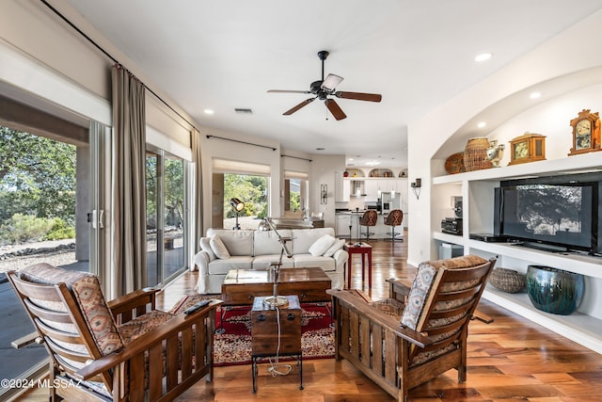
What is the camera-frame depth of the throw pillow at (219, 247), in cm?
392.6
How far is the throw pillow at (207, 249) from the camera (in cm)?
394.5
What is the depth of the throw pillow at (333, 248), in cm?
413.7
